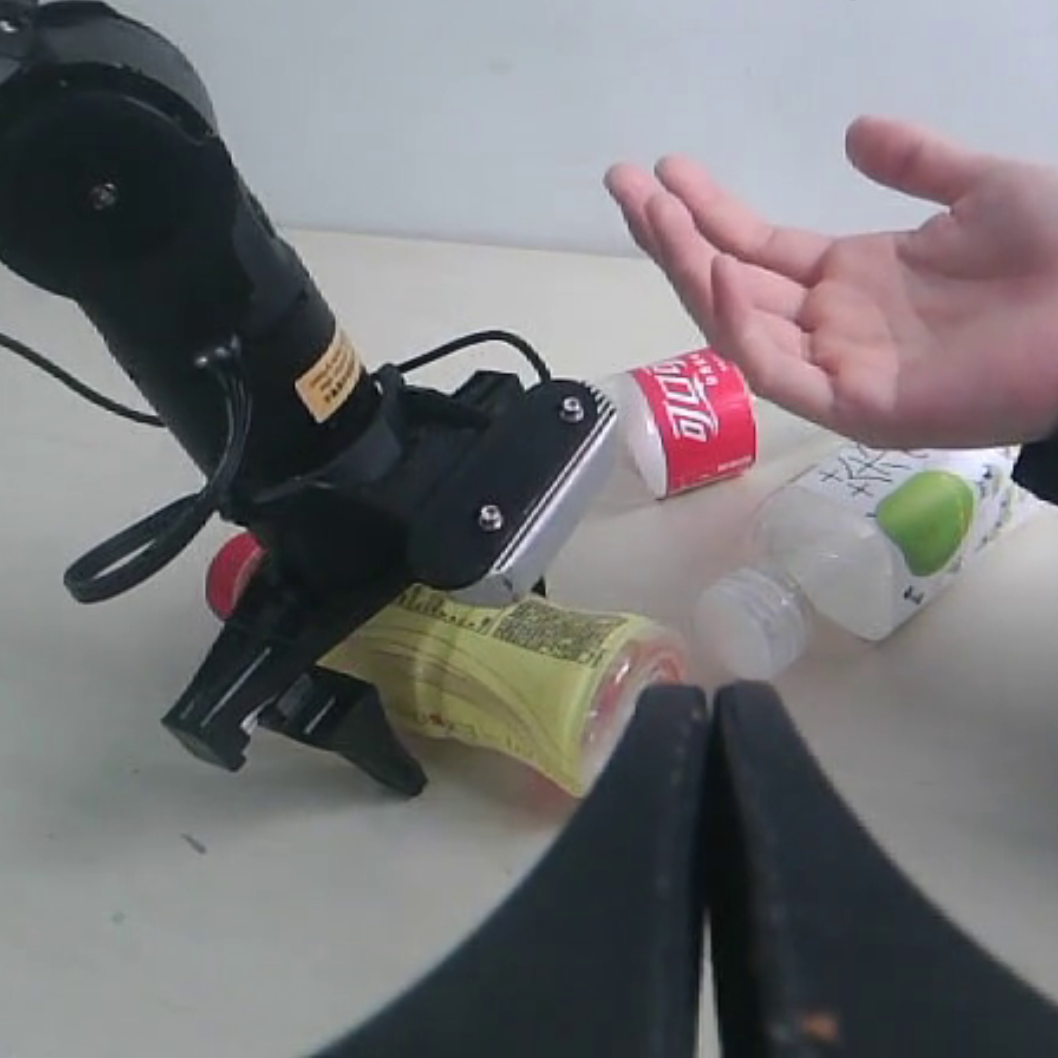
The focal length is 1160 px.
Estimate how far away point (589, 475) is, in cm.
36.0
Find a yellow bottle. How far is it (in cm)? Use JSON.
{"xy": [534, 681], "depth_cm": 39.0}
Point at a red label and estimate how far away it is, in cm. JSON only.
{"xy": [697, 395], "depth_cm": 54.3}
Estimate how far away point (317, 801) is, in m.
0.430
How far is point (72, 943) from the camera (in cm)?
39.0
